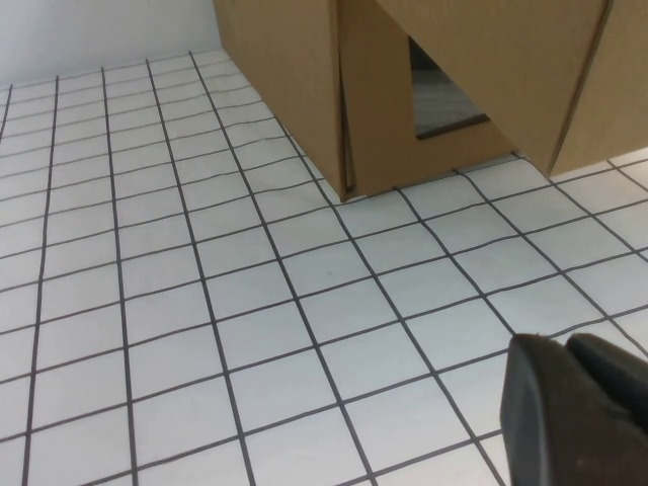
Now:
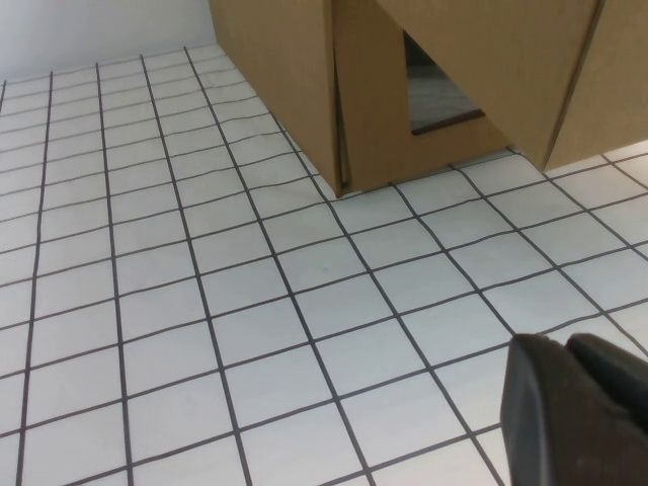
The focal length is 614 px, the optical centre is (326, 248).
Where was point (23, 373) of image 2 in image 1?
[29, 376]
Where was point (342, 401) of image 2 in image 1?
[347, 405]
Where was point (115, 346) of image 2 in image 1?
[121, 350]
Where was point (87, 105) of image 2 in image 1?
[93, 109]
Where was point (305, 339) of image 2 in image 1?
[309, 343]
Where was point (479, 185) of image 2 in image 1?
[484, 190]
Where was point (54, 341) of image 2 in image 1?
[59, 345]
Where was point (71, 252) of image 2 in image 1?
[77, 256]
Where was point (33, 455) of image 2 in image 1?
[39, 458]
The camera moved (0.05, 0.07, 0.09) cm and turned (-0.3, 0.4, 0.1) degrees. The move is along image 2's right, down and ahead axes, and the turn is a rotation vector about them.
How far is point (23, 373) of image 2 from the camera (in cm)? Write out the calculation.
Match in image 1: (29, 376)
Lens distortion: small
Without the rotation = (29, 376) rotated by (0.3, -0.4, -0.1) degrees = (24, 374)
Disparity in x = 24 − 23 = 1 px, too small to triangulate
Depth by eye ≈ 33.8 cm
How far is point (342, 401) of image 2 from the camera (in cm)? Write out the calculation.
Match in image 1: (347, 405)
Lens distortion: small
Without the rotation = (347, 405) rotated by (0.3, -0.4, -0.1) degrees = (343, 402)
Disparity in x = 343 − 342 = 1 px, too small to triangulate
Depth by eye ≈ 29.8 cm
